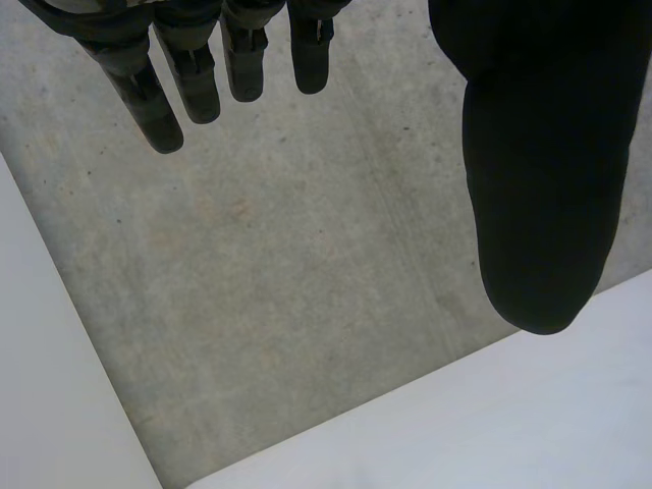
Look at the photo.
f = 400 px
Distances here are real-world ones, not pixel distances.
Q1. How much is the distance from pixel (169, 270) to pixel (450, 219)?
A1. About 503 mm, straight-line.

Q2. What is the distance between the camera and pixel (450, 219)?
A2. Close to 723 mm.

Q3. Can you tell how far pixel (169, 270) is from the camera?
A3. 683 mm or so.

Q4. Say how far pixel (48, 237) is from pixel (501, 332).
A4. It comes to 814 mm.

